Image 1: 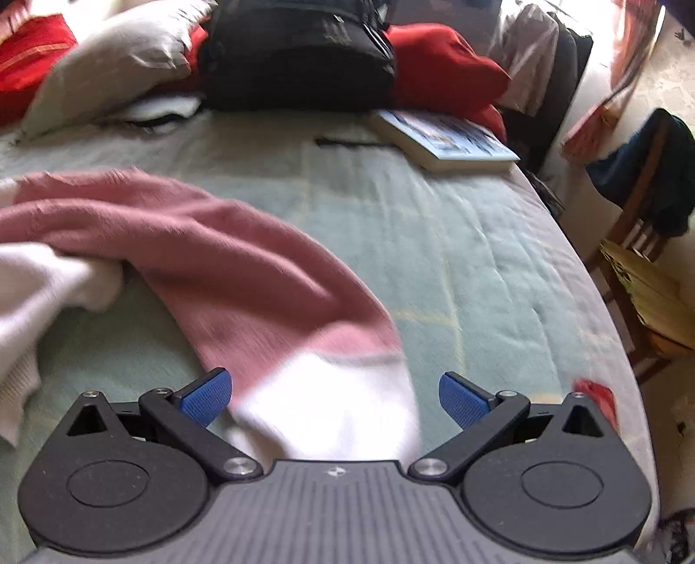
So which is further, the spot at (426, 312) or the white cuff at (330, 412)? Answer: That's the spot at (426, 312).
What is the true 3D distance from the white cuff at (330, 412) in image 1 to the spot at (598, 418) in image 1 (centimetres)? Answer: ~16cm
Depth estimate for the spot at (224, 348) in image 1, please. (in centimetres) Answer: About 21cm from the camera.
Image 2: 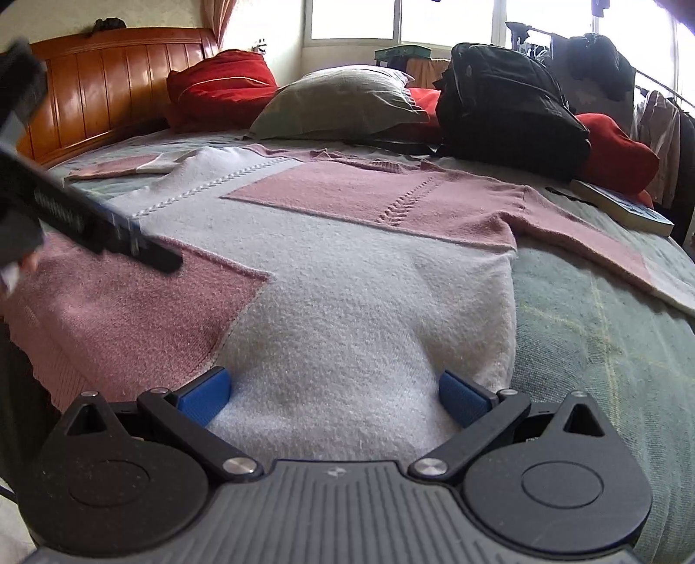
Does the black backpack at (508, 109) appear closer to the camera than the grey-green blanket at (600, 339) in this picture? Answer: no
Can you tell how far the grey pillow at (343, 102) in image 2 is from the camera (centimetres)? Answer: The depth is 67cm.
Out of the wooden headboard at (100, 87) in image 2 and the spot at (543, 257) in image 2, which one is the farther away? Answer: The wooden headboard at (100, 87) in image 2 lies farther out.
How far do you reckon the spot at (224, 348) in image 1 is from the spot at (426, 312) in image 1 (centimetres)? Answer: About 17cm.
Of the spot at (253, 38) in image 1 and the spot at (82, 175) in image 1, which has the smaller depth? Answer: The closer one is the spot at (82, 175) in image 1.
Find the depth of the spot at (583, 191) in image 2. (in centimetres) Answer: Maybe 51cm.
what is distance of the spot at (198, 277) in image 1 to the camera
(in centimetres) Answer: 22cm, roughly.
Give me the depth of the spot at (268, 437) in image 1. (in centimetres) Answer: Estimated at 18cm.
